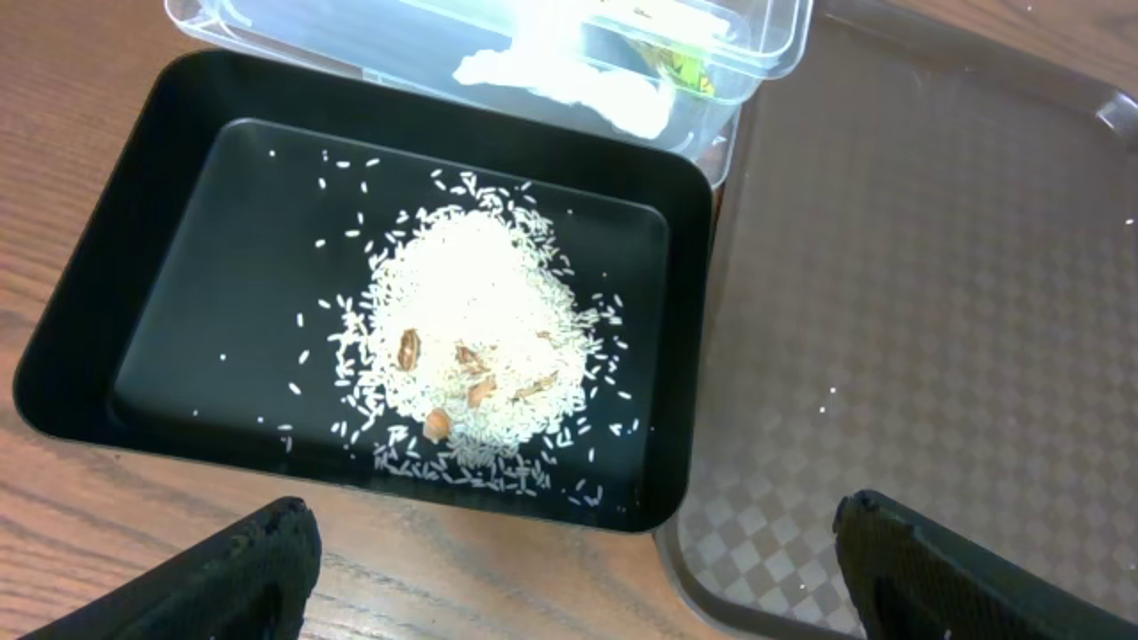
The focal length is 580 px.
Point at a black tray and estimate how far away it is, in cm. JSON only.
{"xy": [212, 232], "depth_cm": 28.8}
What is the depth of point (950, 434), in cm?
31.8
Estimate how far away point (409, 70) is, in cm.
32.9
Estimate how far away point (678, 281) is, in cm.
31.3
